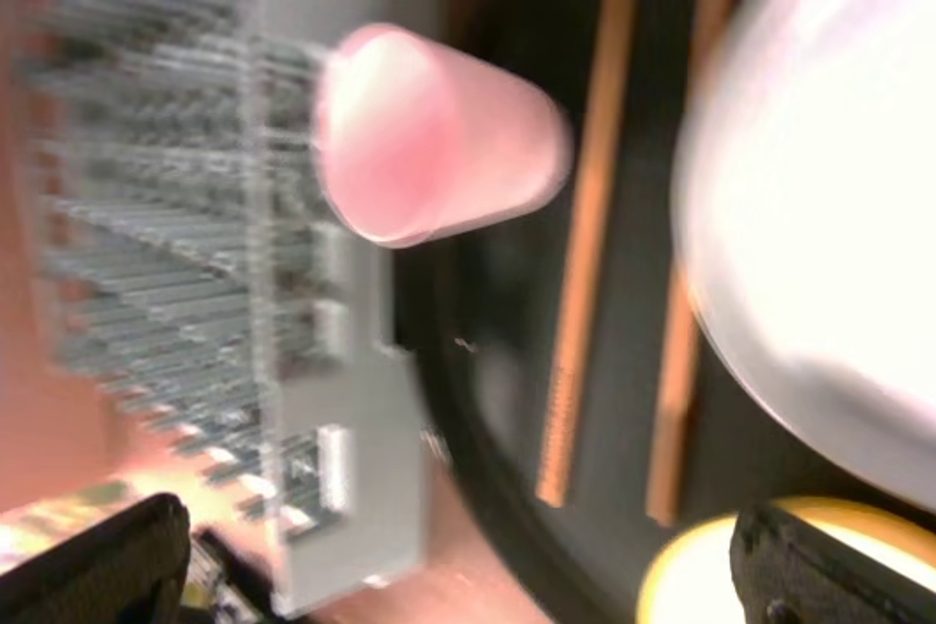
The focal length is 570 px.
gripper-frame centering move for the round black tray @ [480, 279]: right: 0.011 m, down: 0.036 m
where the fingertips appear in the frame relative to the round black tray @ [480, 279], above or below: below
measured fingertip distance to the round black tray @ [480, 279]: 0.214 m
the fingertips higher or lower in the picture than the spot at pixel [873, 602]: higher
